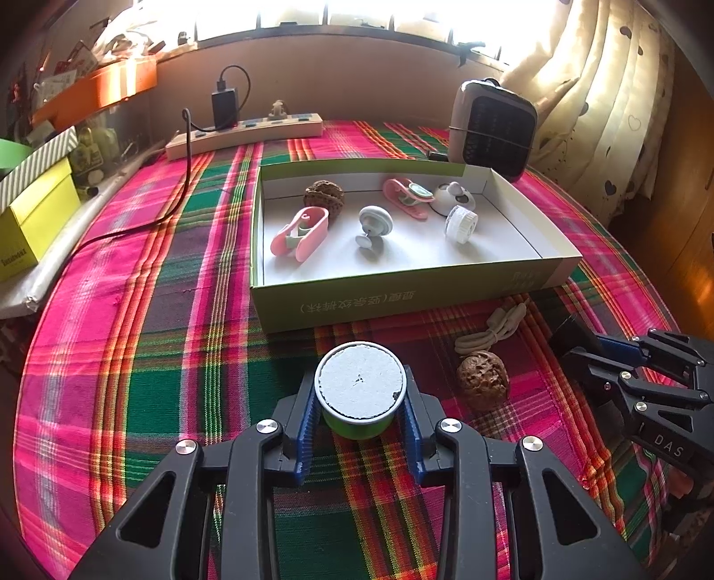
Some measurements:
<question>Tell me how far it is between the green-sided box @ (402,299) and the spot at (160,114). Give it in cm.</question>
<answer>My estimate is 64.1 cm.</answer>
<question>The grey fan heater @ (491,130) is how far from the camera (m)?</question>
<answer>I'd estimate 0.258 m.</answer>
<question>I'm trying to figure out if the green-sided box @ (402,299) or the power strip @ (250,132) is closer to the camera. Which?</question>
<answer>Pretty sure it's the green-sided box.</answer>
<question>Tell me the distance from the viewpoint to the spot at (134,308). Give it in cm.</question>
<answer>About 14.1 cm.</answer>
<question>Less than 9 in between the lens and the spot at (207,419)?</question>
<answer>yes</answer>
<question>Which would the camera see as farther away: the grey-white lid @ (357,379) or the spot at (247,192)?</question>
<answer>Farther: the spot at (247,192)</answer>
